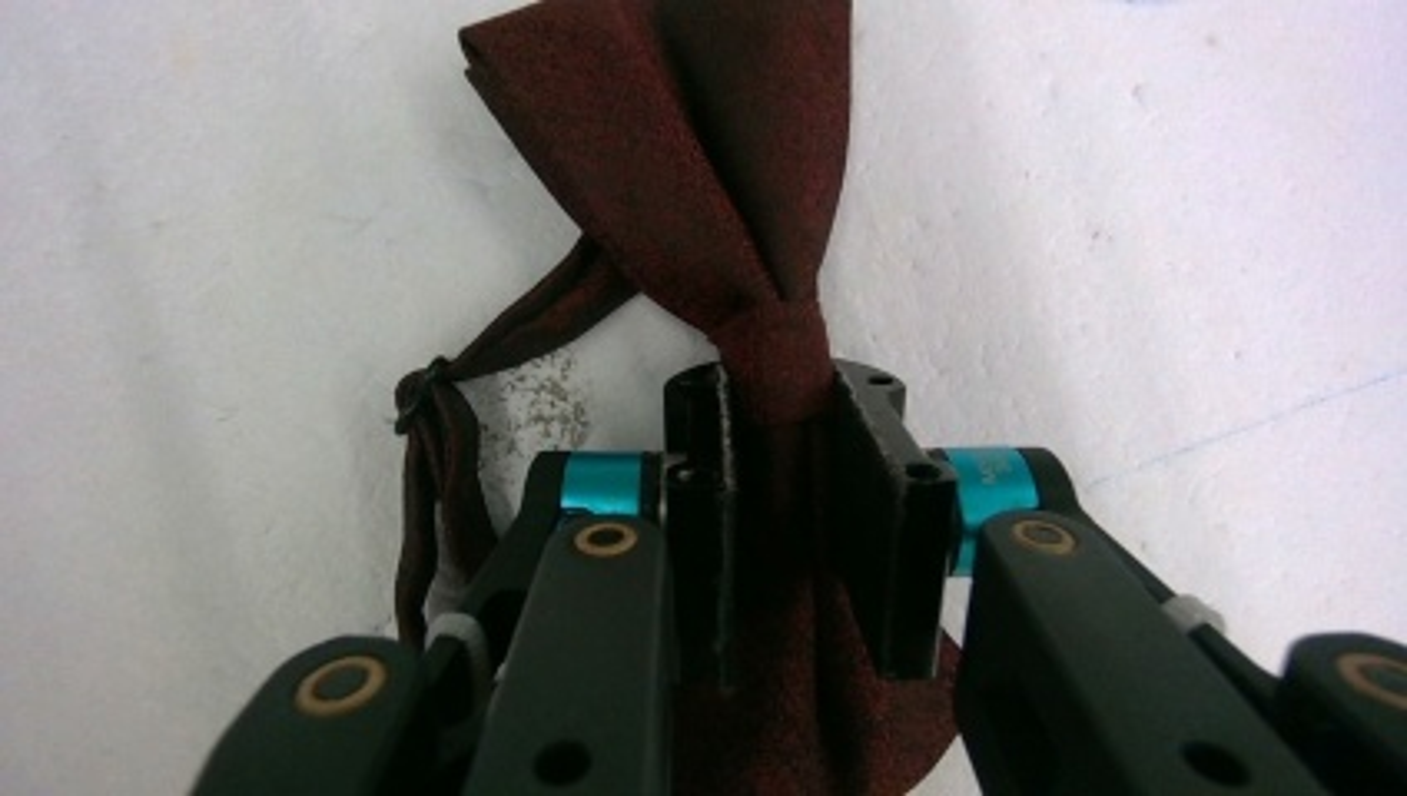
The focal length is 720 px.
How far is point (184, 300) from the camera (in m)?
0.104
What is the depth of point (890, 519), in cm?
7.6
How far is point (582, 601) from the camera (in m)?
0.060
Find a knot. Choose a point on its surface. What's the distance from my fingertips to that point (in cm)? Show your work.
Where the fingertips would meet: at (759, 453), depth ≈ 11.2 cm
Knot: at (774, 346), depth ≈ 8.8 cm
Ahead = object depth - fingertip depth = 8.8 - 11.2 = -2.4 cm
Right of the fingertips ≈ 0.0 cm
Down from the fingertips ≈ -1.5 cm
Straight-line distance = √(ahead² + right² + down²) = √((-2.4)² + 0.0² + (-1.5)²) = 2.8 cm
